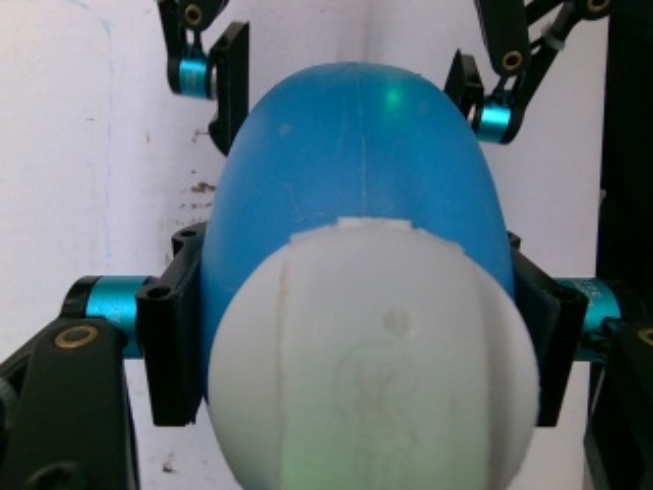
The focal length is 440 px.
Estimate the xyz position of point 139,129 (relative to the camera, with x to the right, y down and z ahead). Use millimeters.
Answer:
(-117, -72, 272)

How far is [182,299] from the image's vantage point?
7.9 cm

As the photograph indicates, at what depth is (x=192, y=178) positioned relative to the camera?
0.894 ft

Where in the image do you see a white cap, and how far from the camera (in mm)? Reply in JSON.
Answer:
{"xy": [368, 358], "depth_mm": 55}

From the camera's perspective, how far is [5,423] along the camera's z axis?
0.063 meters

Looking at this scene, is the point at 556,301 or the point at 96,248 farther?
the point at 96,248

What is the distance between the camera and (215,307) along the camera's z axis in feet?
0.269

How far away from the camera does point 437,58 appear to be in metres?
0.268

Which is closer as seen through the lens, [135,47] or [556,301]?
[556,301]

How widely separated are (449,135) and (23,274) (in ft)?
0.962

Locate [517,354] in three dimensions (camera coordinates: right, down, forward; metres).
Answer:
(0.026, 0.015, 0.062)

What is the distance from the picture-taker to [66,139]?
272 millimetres

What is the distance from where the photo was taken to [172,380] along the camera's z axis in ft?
0.266

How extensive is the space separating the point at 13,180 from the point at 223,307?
272 mm

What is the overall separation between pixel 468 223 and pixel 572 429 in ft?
0.858

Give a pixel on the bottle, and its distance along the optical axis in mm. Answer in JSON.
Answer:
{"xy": [360, 162], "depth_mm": 77}

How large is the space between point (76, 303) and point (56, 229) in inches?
9.07

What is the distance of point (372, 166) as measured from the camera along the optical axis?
0.252 ft
